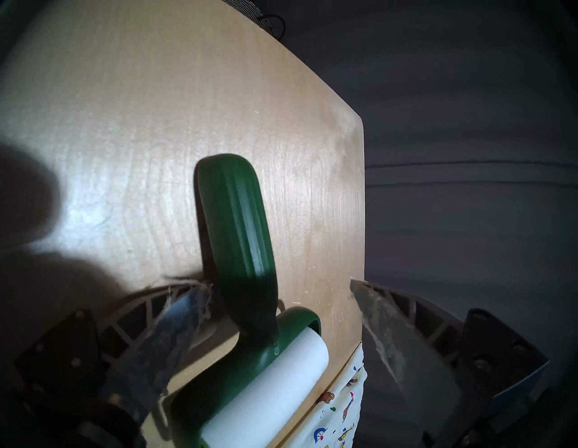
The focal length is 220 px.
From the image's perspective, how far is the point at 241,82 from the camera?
0.13 metres

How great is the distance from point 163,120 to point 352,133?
0.966 ft

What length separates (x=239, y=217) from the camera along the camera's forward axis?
0.10 meters

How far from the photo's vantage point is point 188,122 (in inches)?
4.10

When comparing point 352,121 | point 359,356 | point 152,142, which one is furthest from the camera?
point 359,356

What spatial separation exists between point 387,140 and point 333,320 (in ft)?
2.79

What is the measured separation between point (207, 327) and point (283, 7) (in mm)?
1547

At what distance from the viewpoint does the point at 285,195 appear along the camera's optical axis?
0.18 metres

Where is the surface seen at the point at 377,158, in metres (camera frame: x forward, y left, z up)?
(0.921, -0.400, 0.276)

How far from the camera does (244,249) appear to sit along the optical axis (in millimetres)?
102

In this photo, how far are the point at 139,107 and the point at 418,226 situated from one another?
100.1 cm

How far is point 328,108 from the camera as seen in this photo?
0.817ft

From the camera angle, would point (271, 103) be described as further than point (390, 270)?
No

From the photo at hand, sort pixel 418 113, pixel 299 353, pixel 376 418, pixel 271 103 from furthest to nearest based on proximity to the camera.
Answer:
pixel 376 418 > pixel 418 113 > pixel 271 103 > pixel 299 353

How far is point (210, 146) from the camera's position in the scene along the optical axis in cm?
11.6

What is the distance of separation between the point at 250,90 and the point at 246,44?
34 mm

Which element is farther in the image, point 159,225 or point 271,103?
point 271,103

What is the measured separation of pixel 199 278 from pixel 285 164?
0.11 m

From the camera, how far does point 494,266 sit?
2.371ft

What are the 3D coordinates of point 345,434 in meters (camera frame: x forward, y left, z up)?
(0.380, -0.127, -0.444)

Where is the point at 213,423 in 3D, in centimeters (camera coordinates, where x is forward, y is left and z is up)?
(8.2, 3.2, -8.9)

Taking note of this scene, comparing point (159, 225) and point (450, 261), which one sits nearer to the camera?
point (159, 225)

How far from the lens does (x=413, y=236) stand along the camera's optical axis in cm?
88.6
